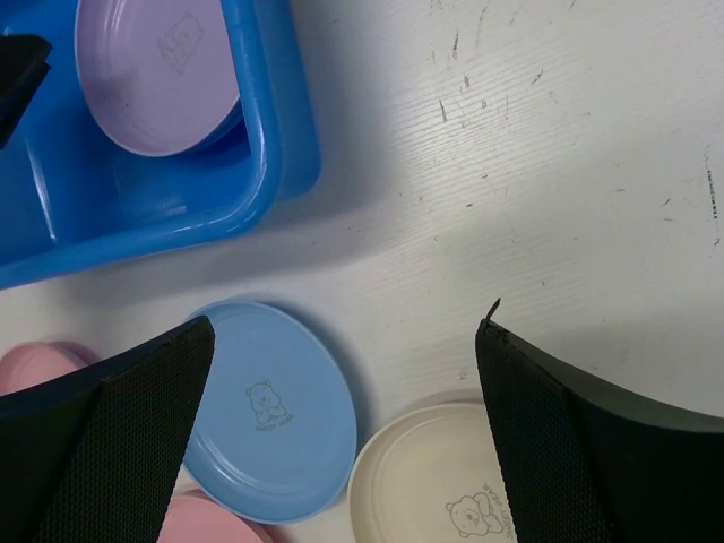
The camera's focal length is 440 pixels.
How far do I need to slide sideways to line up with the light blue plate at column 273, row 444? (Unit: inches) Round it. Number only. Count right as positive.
-3
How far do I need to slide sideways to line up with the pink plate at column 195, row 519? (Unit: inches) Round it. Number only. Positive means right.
-6
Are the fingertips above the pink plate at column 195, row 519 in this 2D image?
yes
